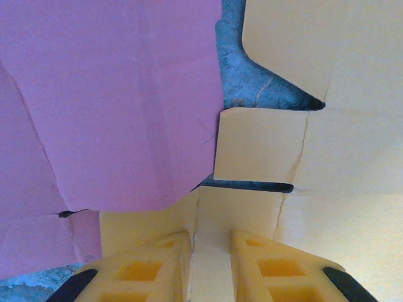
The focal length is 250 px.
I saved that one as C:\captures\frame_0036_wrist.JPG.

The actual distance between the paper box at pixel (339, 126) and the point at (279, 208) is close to 34 millimetres.
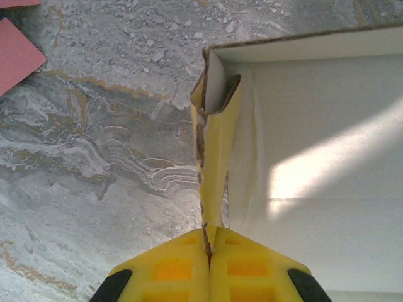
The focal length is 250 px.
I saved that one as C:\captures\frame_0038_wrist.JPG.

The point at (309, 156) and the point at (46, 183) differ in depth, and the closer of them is the point at (309, 156).
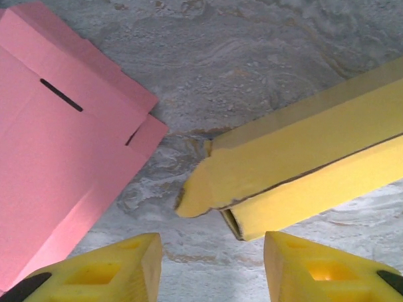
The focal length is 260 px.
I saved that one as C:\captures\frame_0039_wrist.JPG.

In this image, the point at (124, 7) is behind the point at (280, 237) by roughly 146 millimetres.
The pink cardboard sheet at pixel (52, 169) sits 231 millimetres from the camera.
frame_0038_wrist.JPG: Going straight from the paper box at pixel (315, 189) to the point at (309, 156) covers 18 millimetres.
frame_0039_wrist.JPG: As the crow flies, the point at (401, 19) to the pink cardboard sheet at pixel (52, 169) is 335 millimetres.
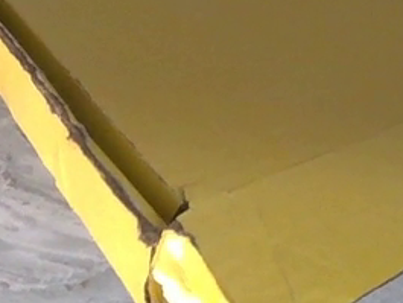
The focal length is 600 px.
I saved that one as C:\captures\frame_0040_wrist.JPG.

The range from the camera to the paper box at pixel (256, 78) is 148 millimetres.
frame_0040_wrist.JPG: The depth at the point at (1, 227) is 248 millimetres.
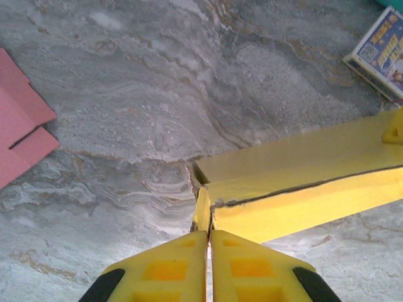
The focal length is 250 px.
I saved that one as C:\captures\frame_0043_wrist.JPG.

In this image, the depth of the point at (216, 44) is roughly 250 millimetres.
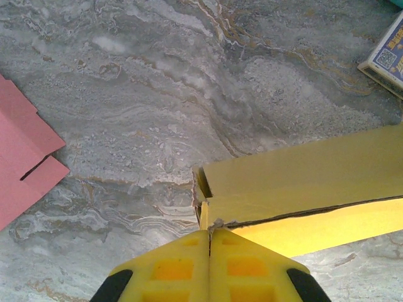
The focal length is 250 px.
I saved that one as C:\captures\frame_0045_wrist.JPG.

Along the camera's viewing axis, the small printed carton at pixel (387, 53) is 220 millimetres out.
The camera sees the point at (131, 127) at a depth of 247 millimetres.
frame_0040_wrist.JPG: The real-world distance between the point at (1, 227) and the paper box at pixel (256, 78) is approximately 146 millimetres.
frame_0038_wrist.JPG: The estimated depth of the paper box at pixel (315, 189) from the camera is 125 millimetres.
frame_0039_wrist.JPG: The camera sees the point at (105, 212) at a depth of 264 millimetres.
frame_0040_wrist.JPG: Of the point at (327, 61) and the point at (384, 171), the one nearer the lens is the point at (384, 171).
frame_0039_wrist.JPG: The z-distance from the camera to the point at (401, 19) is 224 millimetres.
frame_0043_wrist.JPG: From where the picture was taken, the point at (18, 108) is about 226 millimetres away.
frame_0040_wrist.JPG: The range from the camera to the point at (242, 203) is 115 millimetres.
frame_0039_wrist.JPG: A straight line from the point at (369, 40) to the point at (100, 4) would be 242 millimetres long.
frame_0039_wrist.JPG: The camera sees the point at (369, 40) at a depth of 228 millimetres.
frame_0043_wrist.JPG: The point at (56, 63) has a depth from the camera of 248 millimetres.
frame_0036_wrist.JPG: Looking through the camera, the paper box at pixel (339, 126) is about 77 millimetres away.
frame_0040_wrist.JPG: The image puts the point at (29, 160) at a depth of 241 millimetres.
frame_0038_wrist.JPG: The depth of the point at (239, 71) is 115 millimetres.
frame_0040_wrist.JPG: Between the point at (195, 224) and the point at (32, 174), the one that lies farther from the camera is the point at (32, 174).
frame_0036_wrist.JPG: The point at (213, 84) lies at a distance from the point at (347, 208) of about 68 millimetres.
